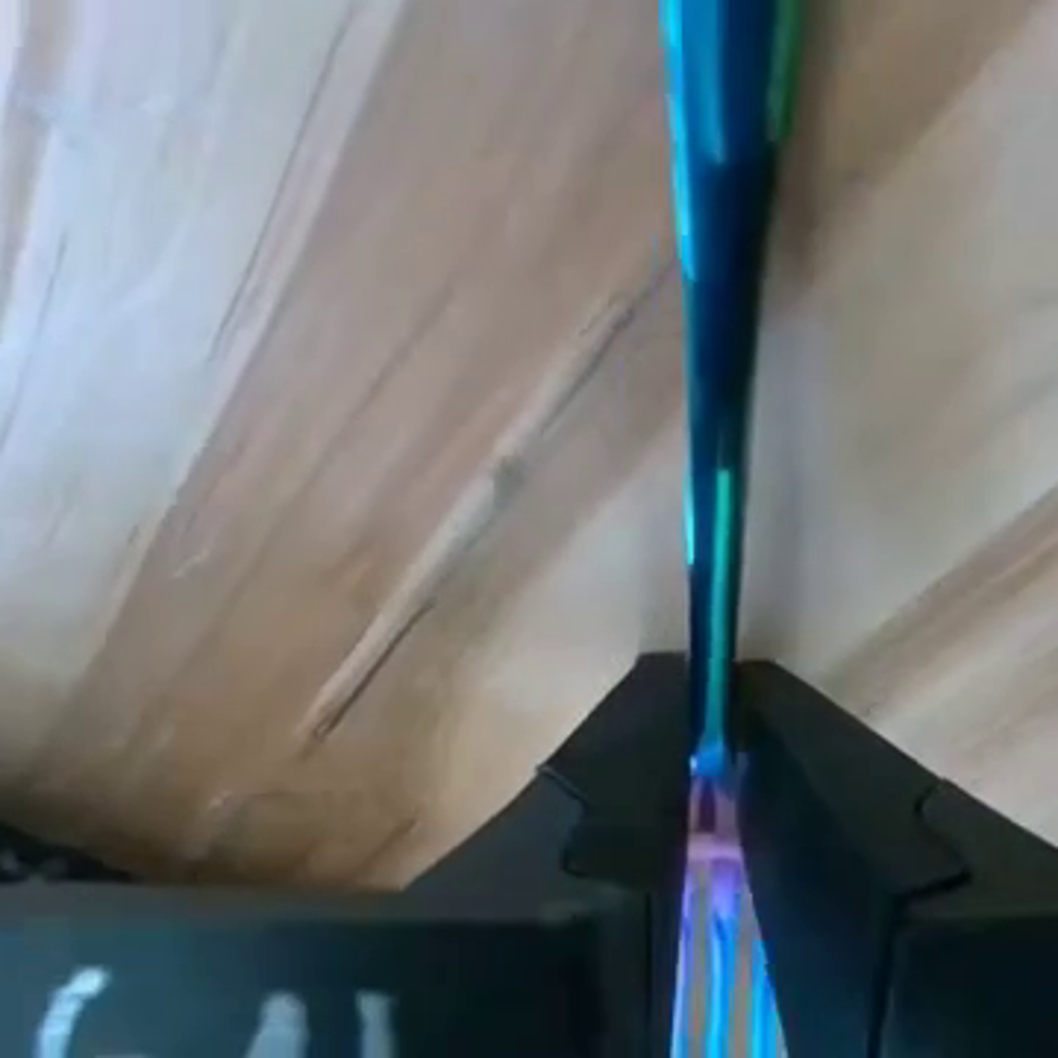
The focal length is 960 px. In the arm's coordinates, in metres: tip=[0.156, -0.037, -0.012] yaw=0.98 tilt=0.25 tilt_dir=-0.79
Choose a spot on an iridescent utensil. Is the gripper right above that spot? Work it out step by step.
Iridescent utensil: at (718, 354)
Where the gripper would land: (729, 665)
Gap right in the image ≈ -0.004 m
Gap up in the image ≈ 0.043 m
Image right, in the arm's axes = (cos(yaw), sin(yaw)) = (cos(0.98), sin(0.98)) = (0.557, 0.830)
Image up, in the arm's axes = (-sin(yaw), cos(yaw)) = (-0.830, 0.557)
Move = gap right × image right + gap up × image up = -0.004 × (0.557, 0.830) + 0.043 × (-0.830, 0.557) = (-0.038, 0.021) m
Goal = tip + move = (0.156, -0.037) + (-0.038, 0.021) = (0.118, -0.016) m
Distance to move = √((-0.038)² + 0.021²) = 0.043 m
Lined up (within 0.02 m)? 0.043 ≥ 0.02, so no
